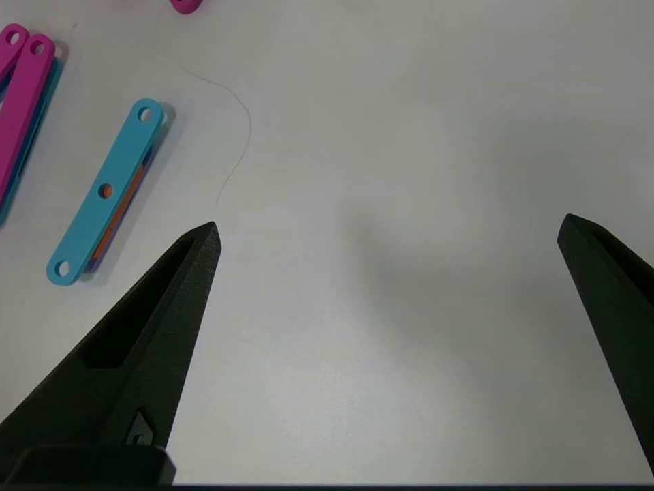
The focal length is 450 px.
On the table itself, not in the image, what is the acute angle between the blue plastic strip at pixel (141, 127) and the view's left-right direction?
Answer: 63 deg
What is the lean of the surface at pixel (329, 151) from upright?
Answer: 90 deg
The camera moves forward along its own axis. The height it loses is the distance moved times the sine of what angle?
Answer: 75 deg
